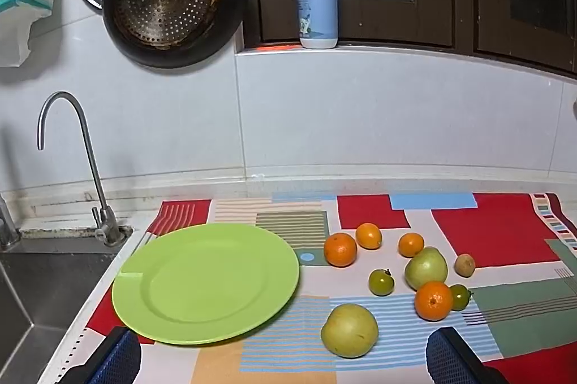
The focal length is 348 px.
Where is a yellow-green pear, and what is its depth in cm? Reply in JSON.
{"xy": [350, 329], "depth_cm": 28.4}
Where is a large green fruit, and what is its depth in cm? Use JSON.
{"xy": [424, 268], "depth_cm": 34.9}
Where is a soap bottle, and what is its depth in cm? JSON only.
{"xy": [317, 2], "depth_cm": 43.1}
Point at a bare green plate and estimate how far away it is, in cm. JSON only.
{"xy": [205, 284], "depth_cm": 40.0}
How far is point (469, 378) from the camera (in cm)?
7.7
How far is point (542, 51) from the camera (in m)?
0.475
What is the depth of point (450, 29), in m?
0.485
